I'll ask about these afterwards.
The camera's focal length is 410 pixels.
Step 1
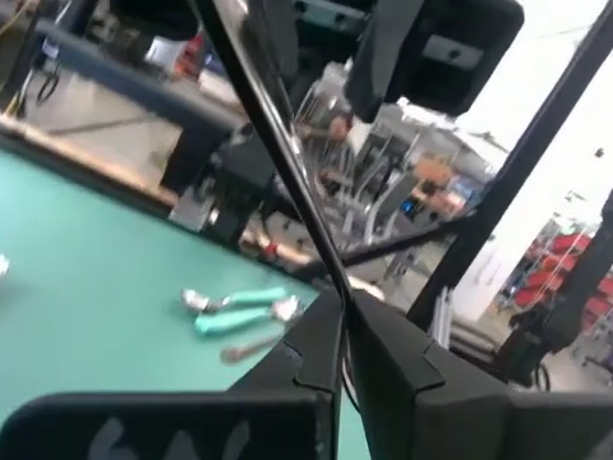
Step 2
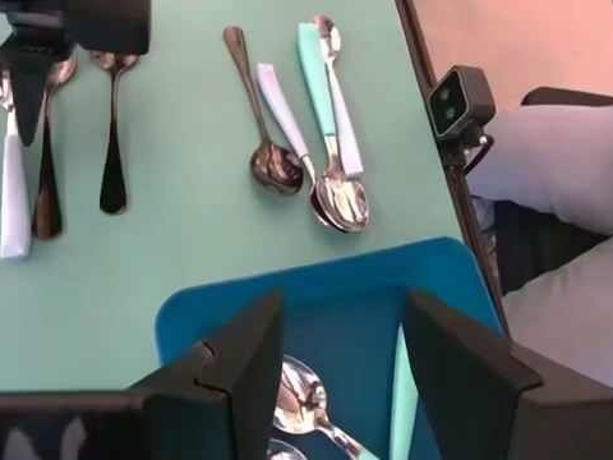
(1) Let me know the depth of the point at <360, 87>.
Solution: 36.3 cm.
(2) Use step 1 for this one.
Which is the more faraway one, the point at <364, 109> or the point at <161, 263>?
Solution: The point at <161, 263>.
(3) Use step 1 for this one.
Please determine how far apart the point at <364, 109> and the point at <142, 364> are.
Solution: 28.3 cm.
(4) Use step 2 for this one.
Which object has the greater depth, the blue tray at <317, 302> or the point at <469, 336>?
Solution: The blue tray at <317, 302>.
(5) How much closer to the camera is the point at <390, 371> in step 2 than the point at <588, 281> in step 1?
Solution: 39.0 cm.
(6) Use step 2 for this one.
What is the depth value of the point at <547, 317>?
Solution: 57.9 cm.
